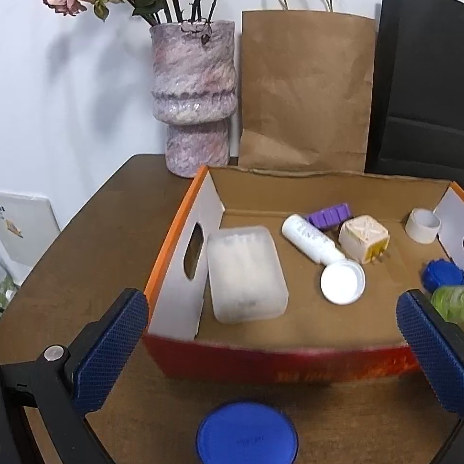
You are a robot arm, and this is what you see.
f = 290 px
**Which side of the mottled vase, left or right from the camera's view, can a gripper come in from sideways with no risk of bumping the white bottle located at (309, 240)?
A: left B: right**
A

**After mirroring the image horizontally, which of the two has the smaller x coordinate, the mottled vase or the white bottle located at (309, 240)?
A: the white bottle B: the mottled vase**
A

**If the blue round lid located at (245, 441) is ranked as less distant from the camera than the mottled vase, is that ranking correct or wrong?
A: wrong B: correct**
B

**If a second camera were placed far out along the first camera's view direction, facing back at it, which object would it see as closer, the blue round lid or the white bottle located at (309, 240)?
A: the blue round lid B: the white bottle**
B

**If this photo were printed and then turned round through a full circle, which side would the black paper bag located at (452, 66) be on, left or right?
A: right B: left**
A

